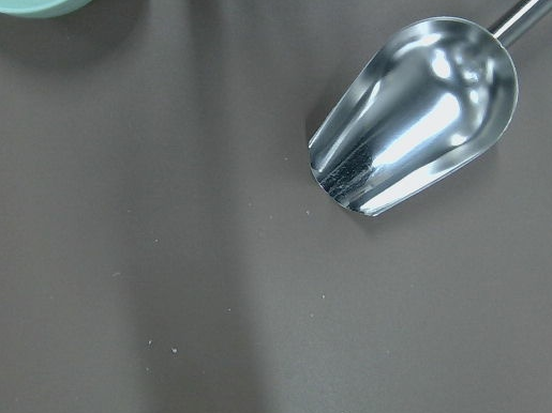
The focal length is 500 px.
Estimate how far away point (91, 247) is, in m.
0.376
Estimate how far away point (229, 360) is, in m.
0.371
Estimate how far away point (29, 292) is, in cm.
37.8
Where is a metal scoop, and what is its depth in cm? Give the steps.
Position in the image: (431, 102)
Opposite edges: (442, 17), (507, 126)
Span in the image = √((507 - 442)² + (126 - 17)²) = 127 px
Real span ≈ 8.3 cm
Depth = focal length · real span / span in the image = 500 · 8.3 / 127 = 32.7 cm
